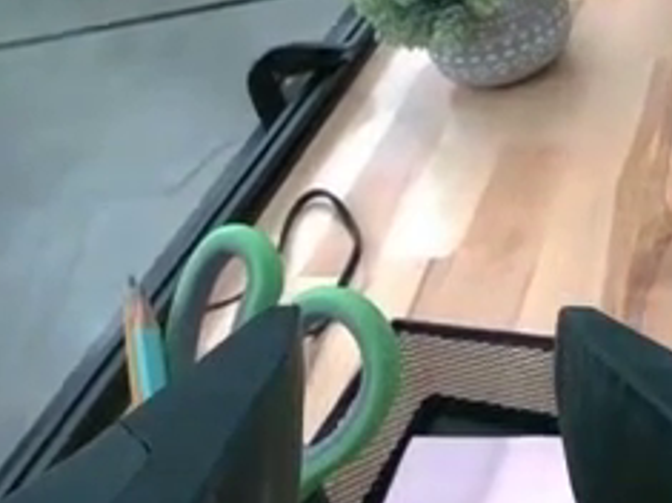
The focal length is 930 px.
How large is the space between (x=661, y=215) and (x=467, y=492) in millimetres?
173

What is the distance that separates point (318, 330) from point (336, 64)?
260 millimetres

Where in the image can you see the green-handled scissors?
[384, 355]

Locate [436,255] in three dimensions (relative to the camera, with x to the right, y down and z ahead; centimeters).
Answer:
(5.1, 0.2, 46.8)

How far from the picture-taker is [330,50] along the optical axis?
64.7 centimetres

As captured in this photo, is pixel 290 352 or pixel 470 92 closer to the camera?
pixel 290 352

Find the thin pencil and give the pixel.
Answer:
(138, 341)

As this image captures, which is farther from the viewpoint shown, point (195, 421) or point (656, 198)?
point (656, 198)

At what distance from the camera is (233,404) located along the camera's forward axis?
79mm

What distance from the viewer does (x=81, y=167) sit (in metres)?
2.78

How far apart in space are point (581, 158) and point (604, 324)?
407mm

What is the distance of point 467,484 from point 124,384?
7.62 inches

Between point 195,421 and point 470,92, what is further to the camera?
point 470,92

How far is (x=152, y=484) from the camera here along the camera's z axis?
6.6 centimetres

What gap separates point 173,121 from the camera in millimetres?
2813

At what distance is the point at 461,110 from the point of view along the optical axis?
0.57 metres

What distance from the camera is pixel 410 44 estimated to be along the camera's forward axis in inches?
21.51

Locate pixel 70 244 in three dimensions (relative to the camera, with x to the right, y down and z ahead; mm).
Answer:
(-697, -22, 2446)

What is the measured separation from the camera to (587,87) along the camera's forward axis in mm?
542
